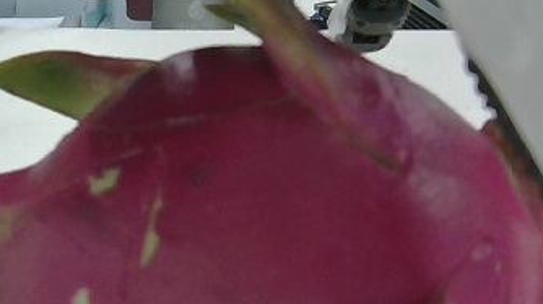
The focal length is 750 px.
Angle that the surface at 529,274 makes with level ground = 67 deg
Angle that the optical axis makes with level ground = 27 deg
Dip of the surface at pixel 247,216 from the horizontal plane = 47 deg
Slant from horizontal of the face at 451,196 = 46 deg
